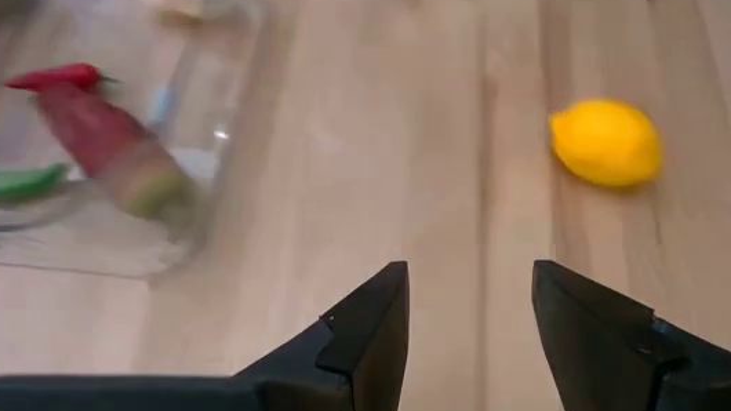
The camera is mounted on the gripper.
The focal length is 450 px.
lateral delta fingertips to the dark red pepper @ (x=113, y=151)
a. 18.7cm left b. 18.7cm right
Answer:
a
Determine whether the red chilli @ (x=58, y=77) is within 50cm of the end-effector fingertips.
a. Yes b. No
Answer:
a
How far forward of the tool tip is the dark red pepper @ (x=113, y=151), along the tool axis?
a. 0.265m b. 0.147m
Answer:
b
